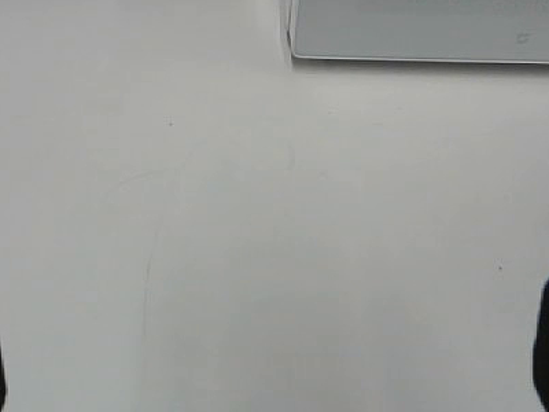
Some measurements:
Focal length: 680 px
Guess how far the point at (283, 302) is from the lens. Tell me briefly. Answer: Maybe 413 mm.
Report the depth value at the point at (452, 65). Tell me briefly. Answer: The camera is 560 mm from the point at (452, 65).
Distance of the point at (363, 397) from camera < 900 mm? Answer: yes
How far from the camera would you say the point at (91, 363) is? Tell me briefly. Answer: Looks like 383 mm.
What is the distance between the camera and the point at (352, 127)? Tell me briefly. Answer: Estimated at 509 mm.
Distance of the point at (360, 186) from the lens? Tell me briefly. Answer: It's 474 mm away.
Report the depth value at the point at (330, 33). Tell me briefly. Answer: Looks like 517 mm.
